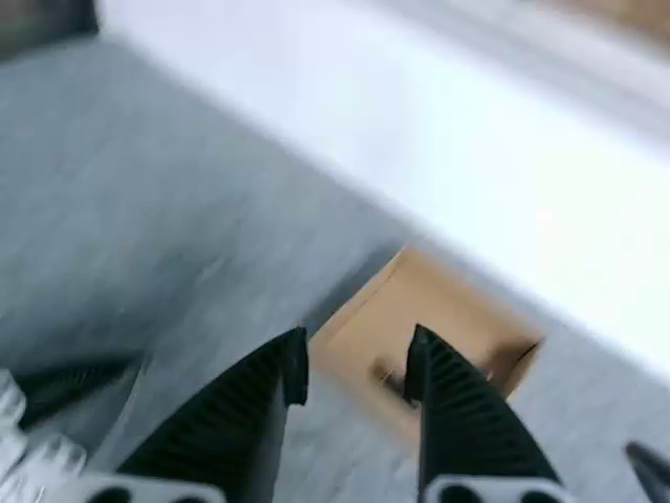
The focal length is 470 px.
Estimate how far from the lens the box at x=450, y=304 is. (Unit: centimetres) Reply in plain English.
From where the picture was taken, the box at x=450, y=304 is about 47.3 cm away.
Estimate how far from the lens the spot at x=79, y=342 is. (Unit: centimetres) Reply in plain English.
From where the picture was taken, the spot at x=79, y=342 is about 39.0 cm away.
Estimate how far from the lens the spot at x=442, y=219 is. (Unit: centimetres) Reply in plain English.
From where the picture was taken, the spot at x=442, y=219 is about 53.6 cm away.
